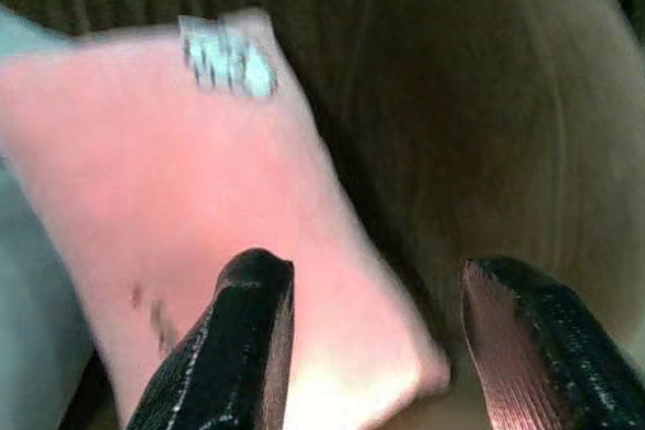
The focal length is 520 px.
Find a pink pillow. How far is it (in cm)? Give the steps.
Location: (154, 174)
Opposite edges: (79, 293), (332, 166)
Apparent size = sqrt((332 - 79)**2 + (293 - 166)**2) = 283 px
Real size ~ 21.2 cm
Depth = focal length * real size / apparent size = 520 * 21.2 / 283 = 39.0 cm
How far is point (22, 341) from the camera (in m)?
0.403
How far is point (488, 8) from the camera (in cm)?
39.5
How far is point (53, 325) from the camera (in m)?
0.418
